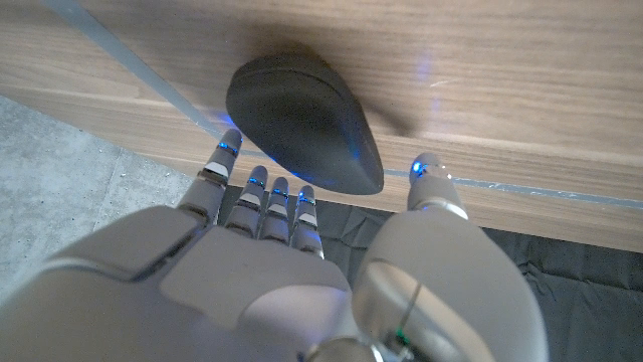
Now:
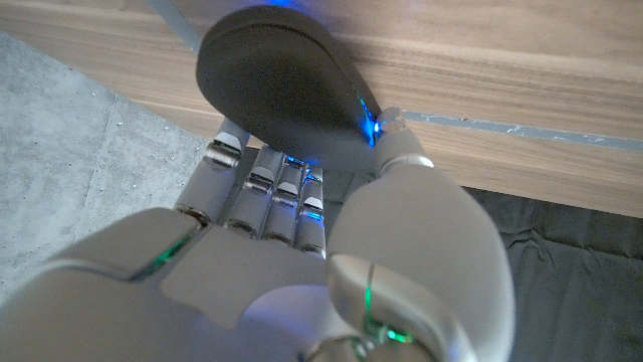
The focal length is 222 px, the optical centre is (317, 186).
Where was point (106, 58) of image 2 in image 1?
[116, 126]
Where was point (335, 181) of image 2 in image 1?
[332, 218]
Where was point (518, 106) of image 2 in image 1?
[495, 171]
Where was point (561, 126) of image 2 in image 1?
[536, 185]
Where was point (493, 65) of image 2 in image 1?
[466, 145]
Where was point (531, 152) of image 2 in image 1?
[515, 201]
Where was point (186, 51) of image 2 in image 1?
[191, 124]
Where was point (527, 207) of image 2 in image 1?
[522, 242]
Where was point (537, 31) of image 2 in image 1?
[497, 127]
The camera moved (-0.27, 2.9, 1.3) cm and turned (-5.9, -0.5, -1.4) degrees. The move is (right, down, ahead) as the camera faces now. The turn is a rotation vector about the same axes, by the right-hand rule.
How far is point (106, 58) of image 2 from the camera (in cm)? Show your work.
Match in image 1: (116, 126)
Lens distortion: small, but non-square pixels can throw off triangulation
Depth by eye ≈ 23.3 cm
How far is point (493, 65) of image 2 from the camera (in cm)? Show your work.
Match in image 1: (466, 145)
Lens distortion: small, but non-square pixels can throw off triangulation
Depth by eye ≈ 13.6 cm
